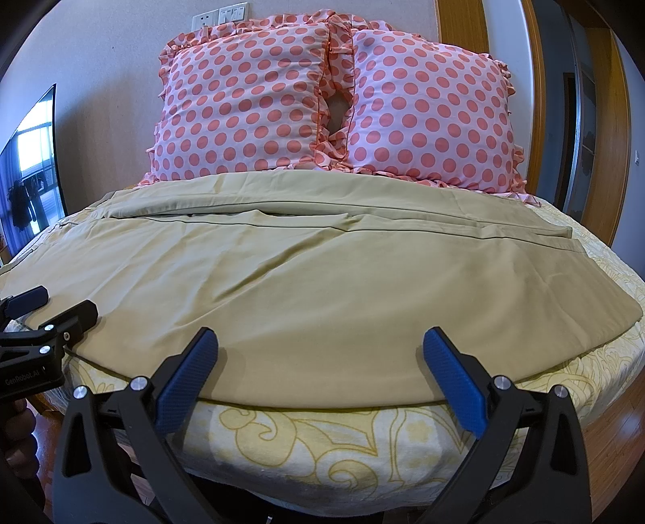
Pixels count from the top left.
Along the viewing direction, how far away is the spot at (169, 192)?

363 millimetres or so.

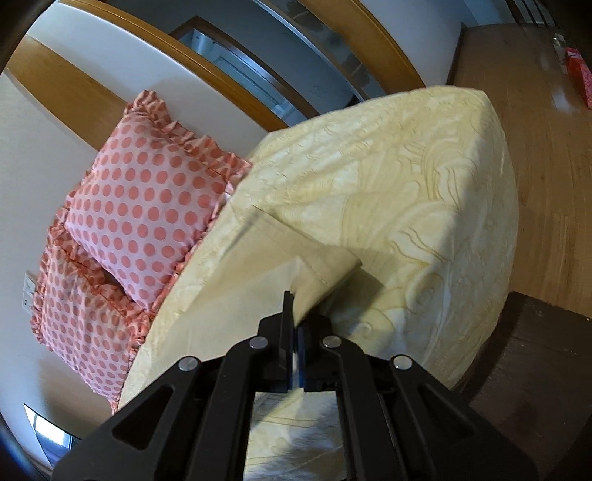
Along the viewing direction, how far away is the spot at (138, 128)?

380 millimetres or so.

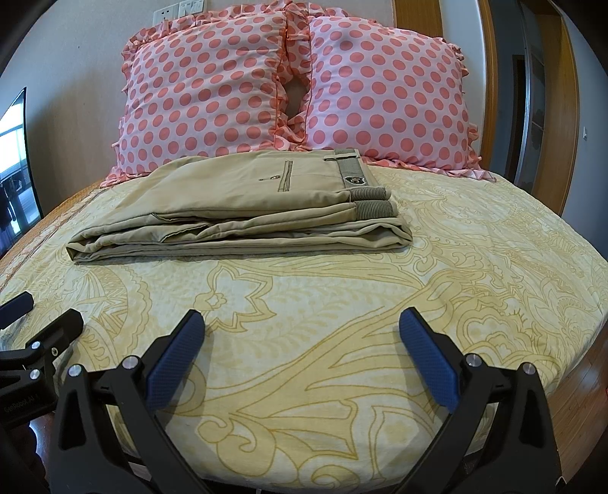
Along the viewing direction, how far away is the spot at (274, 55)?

371 millimetres or so.

